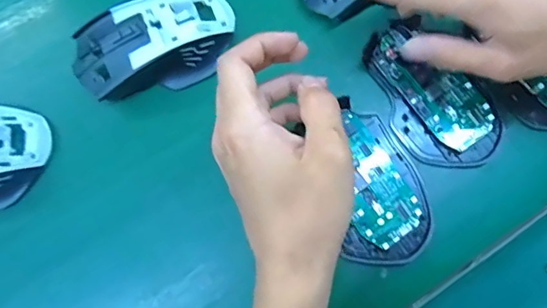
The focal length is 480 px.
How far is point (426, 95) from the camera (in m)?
0.337
